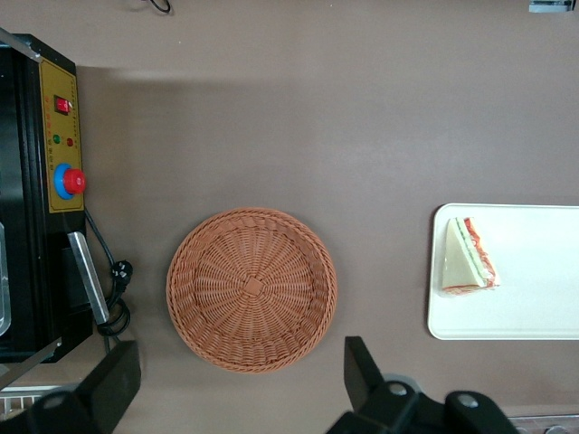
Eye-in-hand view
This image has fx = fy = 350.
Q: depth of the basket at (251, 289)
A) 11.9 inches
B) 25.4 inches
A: B
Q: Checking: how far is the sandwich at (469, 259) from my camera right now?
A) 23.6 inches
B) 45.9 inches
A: A
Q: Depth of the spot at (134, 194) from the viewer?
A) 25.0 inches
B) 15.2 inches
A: A
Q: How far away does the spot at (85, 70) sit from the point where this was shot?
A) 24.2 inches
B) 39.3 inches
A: A
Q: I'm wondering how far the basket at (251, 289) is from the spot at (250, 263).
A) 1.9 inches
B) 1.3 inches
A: A
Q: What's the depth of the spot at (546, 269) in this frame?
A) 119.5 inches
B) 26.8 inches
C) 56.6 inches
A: B
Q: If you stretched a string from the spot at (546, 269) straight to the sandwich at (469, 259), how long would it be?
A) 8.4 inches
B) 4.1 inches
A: A
